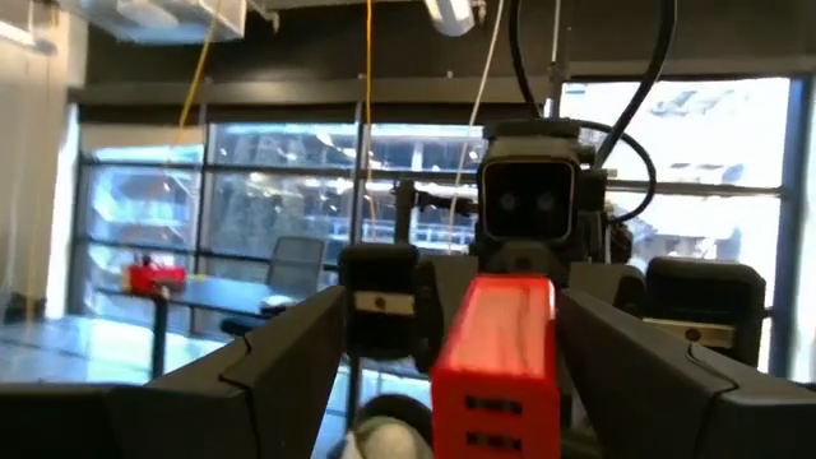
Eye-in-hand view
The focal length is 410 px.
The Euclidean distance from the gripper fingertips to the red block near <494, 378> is 3.1 cm.
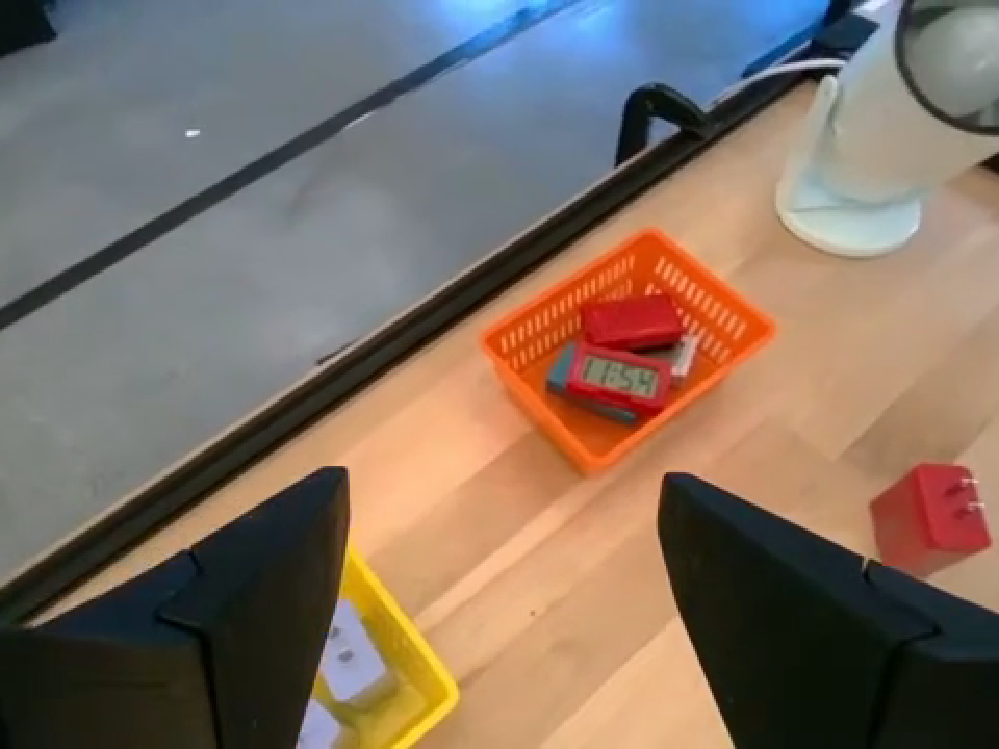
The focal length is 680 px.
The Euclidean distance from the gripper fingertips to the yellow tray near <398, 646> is 28.0 cm.
